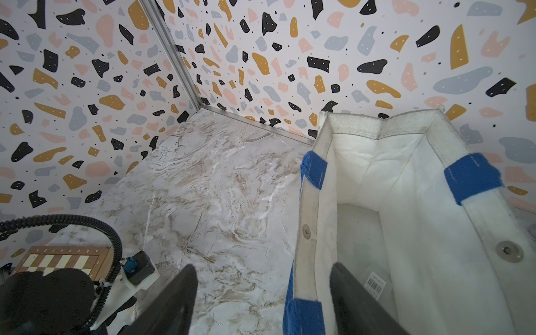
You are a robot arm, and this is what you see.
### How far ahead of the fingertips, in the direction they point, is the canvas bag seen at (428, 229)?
~11.5cm

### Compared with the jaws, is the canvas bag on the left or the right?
right

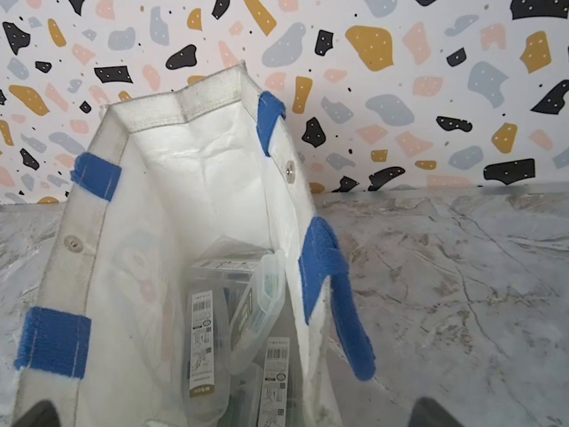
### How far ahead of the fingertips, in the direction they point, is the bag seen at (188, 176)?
~30.6cm

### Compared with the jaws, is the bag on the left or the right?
left

